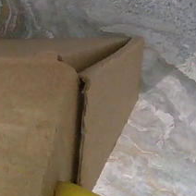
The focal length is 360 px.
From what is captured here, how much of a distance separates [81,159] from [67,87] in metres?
0.031

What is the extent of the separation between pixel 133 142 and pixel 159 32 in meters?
0.074

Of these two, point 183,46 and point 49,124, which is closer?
point 49,124

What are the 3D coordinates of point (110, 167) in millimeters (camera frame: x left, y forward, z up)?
(-8, 254, -47)

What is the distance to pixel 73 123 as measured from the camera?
0.347 feet

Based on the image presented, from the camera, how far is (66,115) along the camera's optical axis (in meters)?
0.098

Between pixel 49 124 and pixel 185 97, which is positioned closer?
pixel 49 124

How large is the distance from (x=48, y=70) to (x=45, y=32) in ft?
0.485

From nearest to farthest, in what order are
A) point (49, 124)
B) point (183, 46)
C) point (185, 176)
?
1. point (49, 124)
2. point (183, 46)
3. point (185, 176)

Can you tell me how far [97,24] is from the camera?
22.8 centimetres

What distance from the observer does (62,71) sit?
3.71 inches

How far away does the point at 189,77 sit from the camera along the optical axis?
8.90 inches

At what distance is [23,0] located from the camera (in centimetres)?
23.3

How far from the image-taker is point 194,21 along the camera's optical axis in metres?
0.216

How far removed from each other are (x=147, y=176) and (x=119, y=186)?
0.068ft

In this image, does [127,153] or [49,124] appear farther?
[127,153]

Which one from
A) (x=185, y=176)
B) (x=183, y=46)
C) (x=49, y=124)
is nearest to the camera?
(x=49, y=124)

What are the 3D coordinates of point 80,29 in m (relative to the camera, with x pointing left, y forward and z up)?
(0.011, 0.231, 0.044)

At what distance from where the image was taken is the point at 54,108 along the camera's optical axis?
0.093 meters

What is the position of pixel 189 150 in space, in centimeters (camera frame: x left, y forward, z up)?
(-5.7, 23.9, -3.2)

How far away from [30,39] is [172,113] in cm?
10.1

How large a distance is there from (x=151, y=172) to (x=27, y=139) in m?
0.169

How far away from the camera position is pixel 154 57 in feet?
0.745
